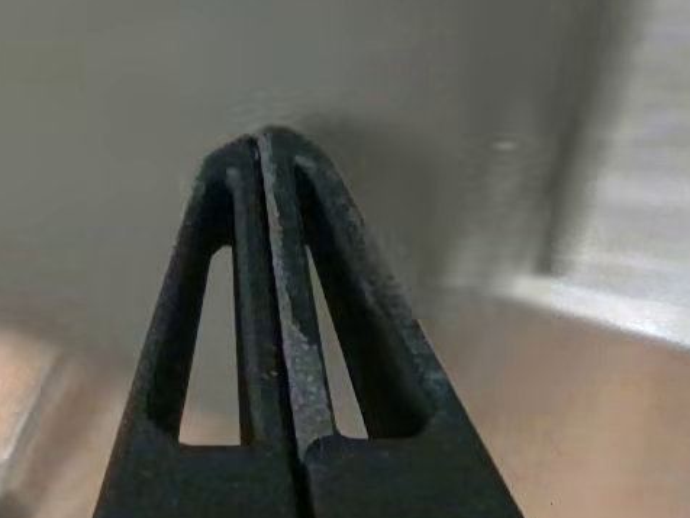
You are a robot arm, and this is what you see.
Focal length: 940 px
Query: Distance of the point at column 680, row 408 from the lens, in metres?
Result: 0.865 m from the camera.
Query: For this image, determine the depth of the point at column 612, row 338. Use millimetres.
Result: About 902 mm from the camera.
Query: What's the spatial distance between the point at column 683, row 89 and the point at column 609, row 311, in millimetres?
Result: It comes to 289 mm.
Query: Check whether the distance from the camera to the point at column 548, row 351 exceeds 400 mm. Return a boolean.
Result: True
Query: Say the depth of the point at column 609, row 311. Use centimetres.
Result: It's 91.7 cm away.
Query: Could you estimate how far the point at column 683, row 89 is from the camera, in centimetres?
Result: Maybe 105.3 cm.
